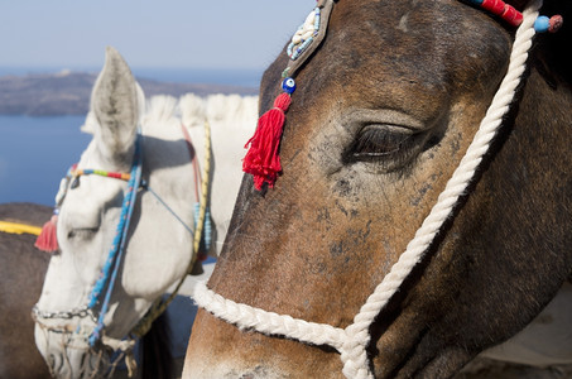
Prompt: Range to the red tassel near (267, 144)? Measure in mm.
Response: approximately 651 millimeters

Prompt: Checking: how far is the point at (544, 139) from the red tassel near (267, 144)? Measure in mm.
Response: approximately 216 millimeters

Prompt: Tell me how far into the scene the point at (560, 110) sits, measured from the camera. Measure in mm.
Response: approximately 710 millimeters

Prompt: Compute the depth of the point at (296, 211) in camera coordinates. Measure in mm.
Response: approximately 647 millimeters

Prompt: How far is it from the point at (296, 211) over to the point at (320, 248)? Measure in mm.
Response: approximately 31 millimeters

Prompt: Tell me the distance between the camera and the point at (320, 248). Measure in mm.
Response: approximately 643 millimeters

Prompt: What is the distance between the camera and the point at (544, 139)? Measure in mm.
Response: approximately 698 millimeters

